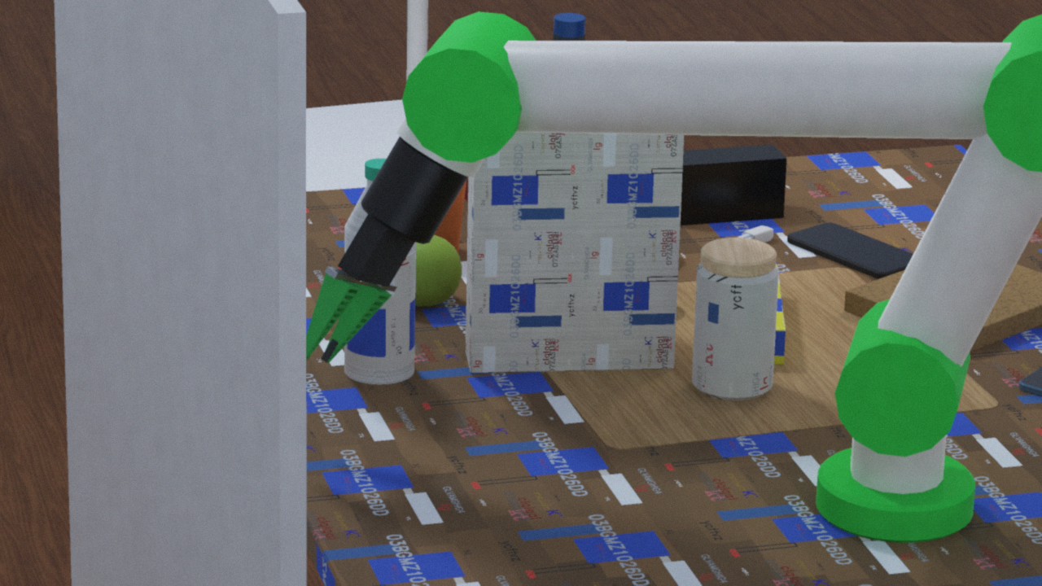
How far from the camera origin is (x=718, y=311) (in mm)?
3116

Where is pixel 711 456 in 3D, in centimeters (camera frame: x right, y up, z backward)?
(17.2, -14.8, -303.5)

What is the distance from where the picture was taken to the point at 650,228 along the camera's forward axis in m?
3.16

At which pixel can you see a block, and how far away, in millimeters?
(733, 185), 3590 millimeters

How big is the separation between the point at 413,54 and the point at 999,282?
1.88 metres

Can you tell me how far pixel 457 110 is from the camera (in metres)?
2.91

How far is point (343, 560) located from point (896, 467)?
0.48 m

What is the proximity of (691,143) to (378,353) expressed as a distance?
2792 mm

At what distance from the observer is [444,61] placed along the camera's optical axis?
2.90 metres

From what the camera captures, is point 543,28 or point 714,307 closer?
point 714,307

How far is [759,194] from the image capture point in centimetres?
360.3

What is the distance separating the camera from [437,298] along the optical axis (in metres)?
3.33

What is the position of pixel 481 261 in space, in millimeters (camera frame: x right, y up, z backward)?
(-37, 30, -3158)

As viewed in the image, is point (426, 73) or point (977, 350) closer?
point (426, 73)

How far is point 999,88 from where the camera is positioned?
2721 millimetres

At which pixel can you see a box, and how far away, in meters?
(574, 253), 3.165 meters

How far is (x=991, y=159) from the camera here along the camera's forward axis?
276.8 cm

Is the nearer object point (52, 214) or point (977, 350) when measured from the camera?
point (977, 350)

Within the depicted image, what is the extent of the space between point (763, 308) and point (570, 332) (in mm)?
196
